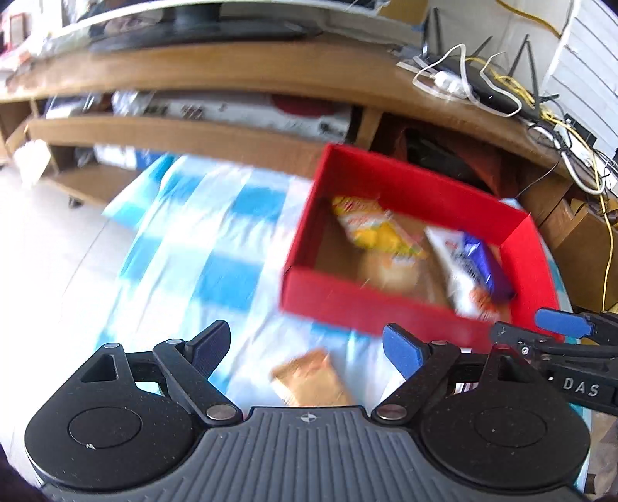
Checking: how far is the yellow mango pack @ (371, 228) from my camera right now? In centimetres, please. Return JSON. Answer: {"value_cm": 25.2}
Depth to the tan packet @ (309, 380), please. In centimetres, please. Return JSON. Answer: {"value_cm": 20.9}
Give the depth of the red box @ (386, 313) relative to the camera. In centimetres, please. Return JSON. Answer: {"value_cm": 20.7}
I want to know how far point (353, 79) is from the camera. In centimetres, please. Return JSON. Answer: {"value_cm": 29.1}
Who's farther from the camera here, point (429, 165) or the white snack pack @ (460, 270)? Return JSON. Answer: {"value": "point (429, 165)"}
